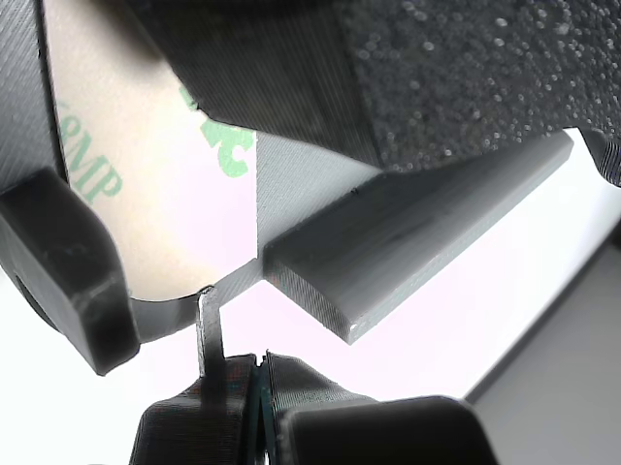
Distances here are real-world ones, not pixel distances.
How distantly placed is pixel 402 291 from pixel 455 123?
6.2 cm

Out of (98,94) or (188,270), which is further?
(188,270)

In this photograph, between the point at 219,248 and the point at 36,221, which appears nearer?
the point at 36,221

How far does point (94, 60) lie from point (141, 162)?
1.8cm

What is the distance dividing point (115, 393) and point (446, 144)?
0.321ft

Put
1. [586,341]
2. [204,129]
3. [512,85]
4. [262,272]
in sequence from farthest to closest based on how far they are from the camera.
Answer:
[586,341] > [262,272] > [204,129] > [512,85]

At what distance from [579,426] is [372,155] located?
0.783 meters

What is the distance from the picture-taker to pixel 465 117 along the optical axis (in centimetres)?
6.0

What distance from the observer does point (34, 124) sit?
6.7 cm

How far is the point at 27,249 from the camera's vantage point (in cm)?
6.3

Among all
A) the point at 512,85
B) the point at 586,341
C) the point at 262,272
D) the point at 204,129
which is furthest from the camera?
the point at 586,341

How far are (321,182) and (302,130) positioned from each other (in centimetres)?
5.7

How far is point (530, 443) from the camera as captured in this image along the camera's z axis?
736 mm

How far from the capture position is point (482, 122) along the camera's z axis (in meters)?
0.061

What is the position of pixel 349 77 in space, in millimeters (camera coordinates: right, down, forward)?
(2, -14, 52)

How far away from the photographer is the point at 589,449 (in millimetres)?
726

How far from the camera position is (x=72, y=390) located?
119 millimetres

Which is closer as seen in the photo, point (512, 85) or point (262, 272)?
point (512, 85)

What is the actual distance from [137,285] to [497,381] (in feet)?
2.432

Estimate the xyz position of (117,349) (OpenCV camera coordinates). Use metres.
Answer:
(-0.021, 0.011, 0.066)

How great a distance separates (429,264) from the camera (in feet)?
0.405

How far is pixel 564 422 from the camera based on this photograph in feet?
2.449

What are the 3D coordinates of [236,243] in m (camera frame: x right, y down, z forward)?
(-0.014, -0.001, 0.109)
